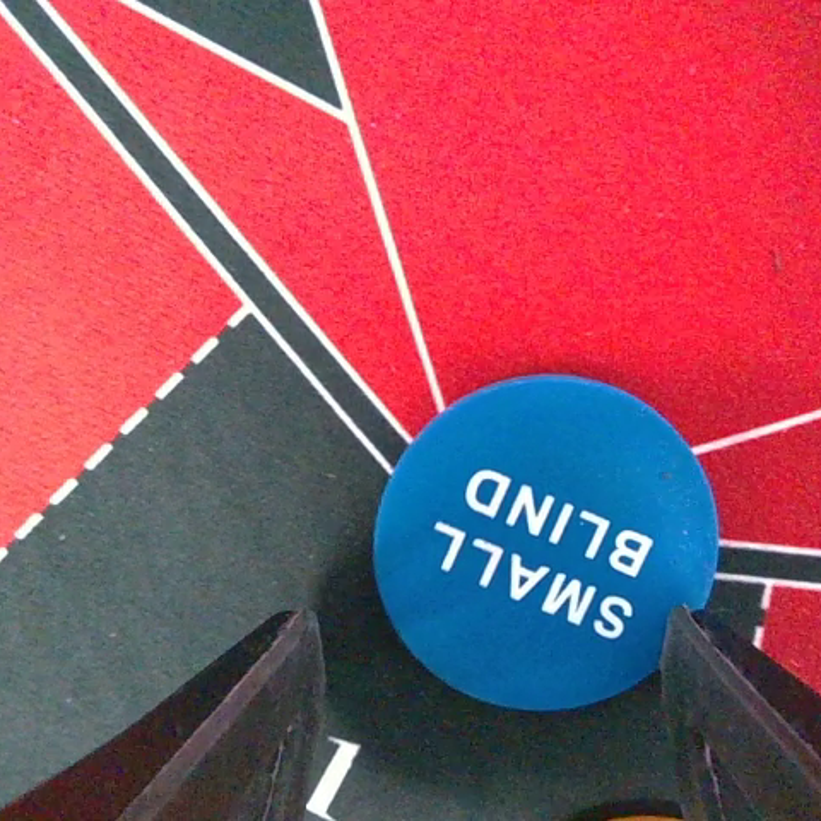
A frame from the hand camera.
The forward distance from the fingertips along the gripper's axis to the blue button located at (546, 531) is 0.6 cm.
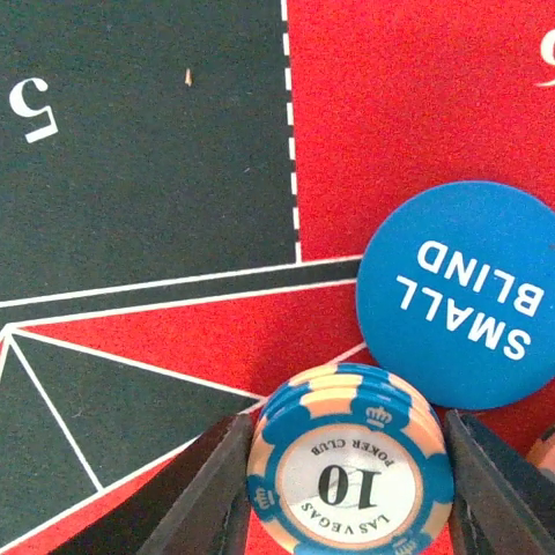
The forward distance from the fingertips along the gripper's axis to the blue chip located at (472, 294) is 1.2 cm.
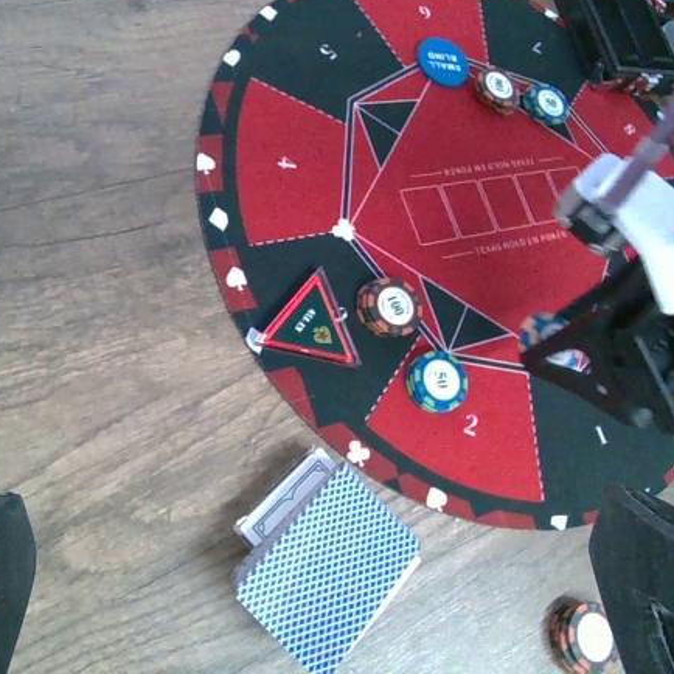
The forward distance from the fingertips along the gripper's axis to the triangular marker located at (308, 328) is 27.5 cm.
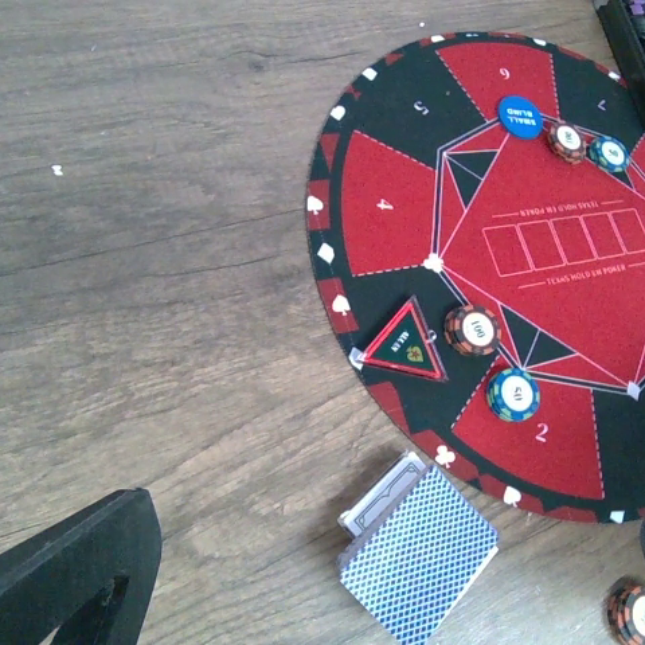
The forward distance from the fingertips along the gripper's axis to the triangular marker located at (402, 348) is 27.6 cm.
